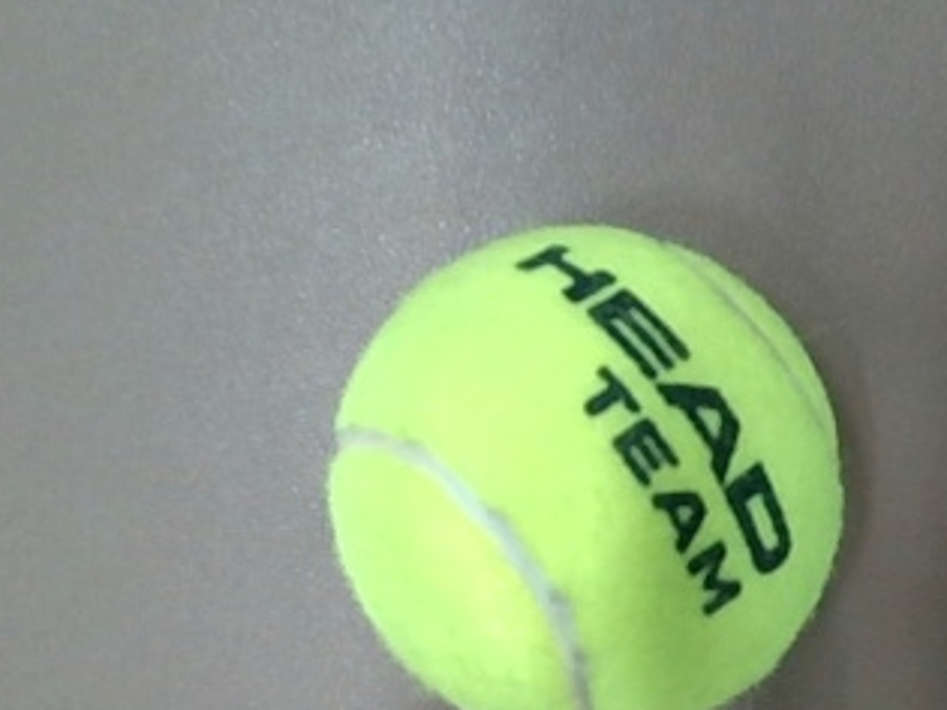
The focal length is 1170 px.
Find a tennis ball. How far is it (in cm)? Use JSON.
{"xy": [587, 500], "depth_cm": 11.1}
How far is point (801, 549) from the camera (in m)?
0.128
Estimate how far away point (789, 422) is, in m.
0.127
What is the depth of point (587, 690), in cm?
11.8
